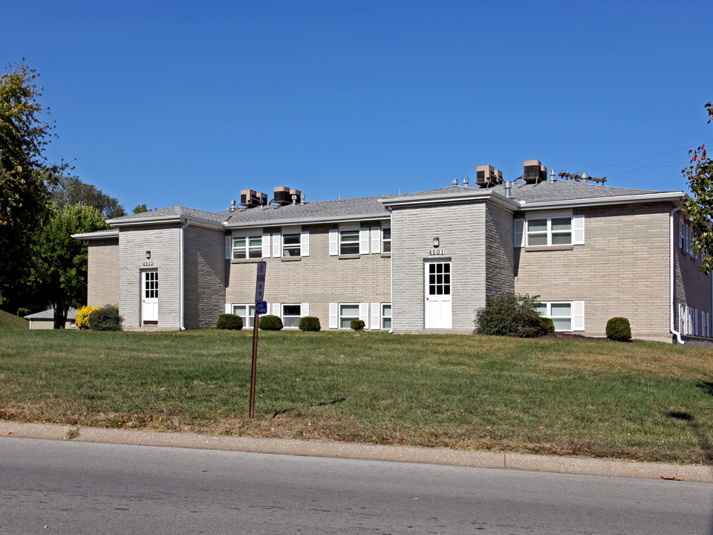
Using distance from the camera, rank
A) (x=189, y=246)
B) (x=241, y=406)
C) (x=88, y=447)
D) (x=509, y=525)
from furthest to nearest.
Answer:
1. (x=189, y=246)
2. (x=241, y=406)
3. (x=88, y=447)
4. (x=509, y=525)

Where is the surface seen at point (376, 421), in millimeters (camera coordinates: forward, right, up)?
(9801, 283, -2125)

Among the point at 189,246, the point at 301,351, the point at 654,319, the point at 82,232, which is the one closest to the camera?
the point at 301,351

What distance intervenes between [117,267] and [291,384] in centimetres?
2195

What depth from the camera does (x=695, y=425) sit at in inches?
379

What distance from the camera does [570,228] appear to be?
24323 mm

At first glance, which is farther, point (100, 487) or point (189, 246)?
point (189, 246)

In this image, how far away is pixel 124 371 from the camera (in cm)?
1410

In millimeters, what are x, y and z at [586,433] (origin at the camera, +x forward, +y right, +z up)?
(9065, 2967, -2143)

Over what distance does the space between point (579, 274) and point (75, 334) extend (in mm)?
17508

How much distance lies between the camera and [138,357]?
55.2 ft

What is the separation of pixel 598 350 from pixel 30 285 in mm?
41760

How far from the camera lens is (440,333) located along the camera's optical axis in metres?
23.0

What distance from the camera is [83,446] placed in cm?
913

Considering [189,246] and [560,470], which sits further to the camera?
[189,246]

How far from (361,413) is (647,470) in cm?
409

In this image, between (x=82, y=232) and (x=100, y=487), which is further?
(x=82, y=232)

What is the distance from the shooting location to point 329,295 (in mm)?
28475

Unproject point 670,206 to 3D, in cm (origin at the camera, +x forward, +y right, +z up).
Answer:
(2271, 1019, 197)

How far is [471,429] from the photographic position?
30.6 feet

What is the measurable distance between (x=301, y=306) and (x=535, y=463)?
21.5m

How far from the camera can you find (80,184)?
70549mm

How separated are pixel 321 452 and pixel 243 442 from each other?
3.52 feet
